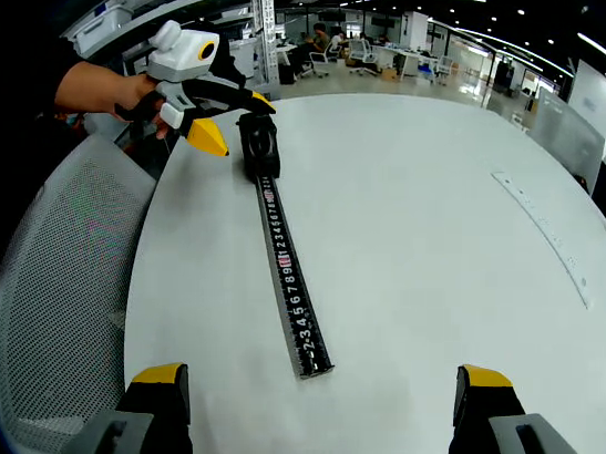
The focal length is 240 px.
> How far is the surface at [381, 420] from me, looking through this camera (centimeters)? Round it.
12cm
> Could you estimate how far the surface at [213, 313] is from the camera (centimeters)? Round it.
19cm
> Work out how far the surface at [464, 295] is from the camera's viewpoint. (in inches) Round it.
7in
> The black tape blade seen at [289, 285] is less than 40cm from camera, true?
yep
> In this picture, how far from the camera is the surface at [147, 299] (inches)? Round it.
8in
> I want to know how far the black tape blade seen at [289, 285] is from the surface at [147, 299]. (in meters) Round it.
0.16m
